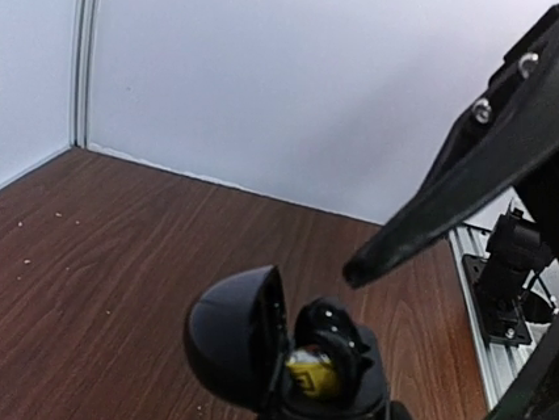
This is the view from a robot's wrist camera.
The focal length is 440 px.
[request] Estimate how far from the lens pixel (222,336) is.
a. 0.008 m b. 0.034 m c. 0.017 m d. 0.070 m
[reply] d
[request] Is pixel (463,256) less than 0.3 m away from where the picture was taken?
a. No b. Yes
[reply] a
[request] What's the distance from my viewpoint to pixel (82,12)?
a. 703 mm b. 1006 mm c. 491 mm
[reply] a
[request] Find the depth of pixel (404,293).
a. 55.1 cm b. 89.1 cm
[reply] a
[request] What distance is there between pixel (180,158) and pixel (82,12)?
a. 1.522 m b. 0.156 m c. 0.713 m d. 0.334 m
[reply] d
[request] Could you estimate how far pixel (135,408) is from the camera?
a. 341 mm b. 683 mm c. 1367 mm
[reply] a
